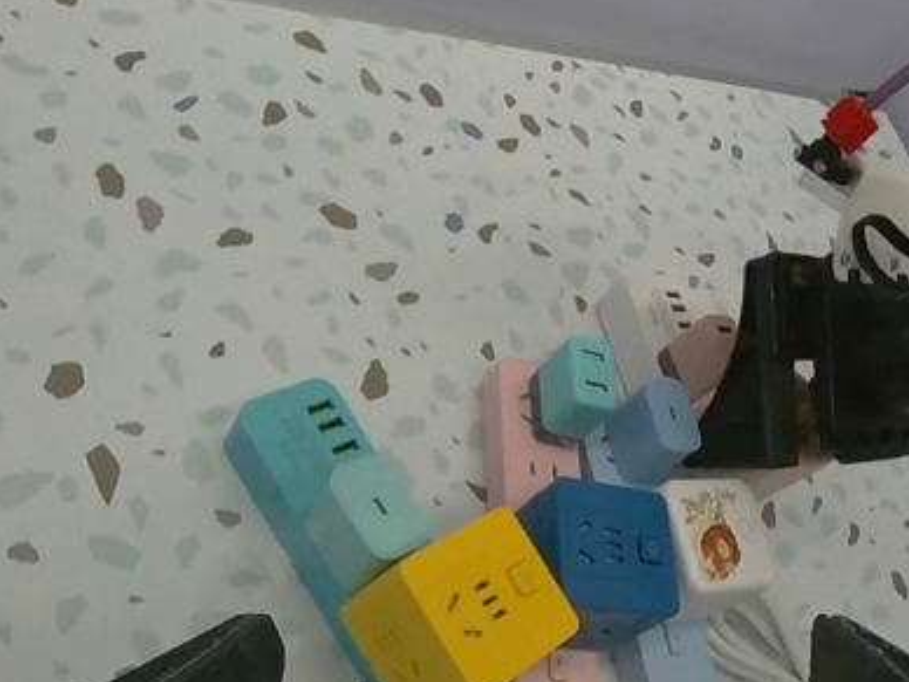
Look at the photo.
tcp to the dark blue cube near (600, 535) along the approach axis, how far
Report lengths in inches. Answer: ~6.4 inches
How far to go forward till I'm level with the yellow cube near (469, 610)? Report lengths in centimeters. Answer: ~10.9 centimeters
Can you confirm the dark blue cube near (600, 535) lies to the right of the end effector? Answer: yes
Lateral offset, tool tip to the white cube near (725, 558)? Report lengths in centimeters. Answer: 7.1 centimeters to the right
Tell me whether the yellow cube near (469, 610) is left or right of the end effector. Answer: left
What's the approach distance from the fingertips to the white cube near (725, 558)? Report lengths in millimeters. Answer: ~173 millimeters
